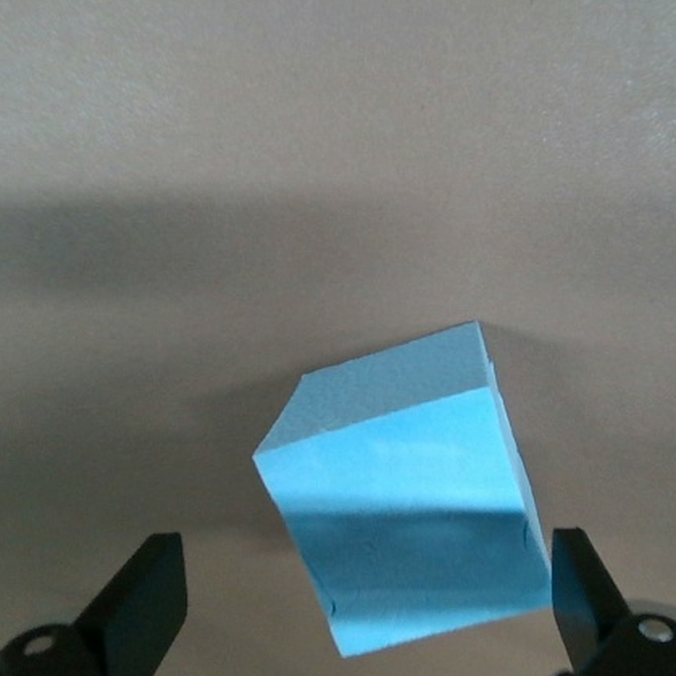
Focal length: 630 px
Up/down (gripper camera) from the gripper's centerline to the blue block: Up
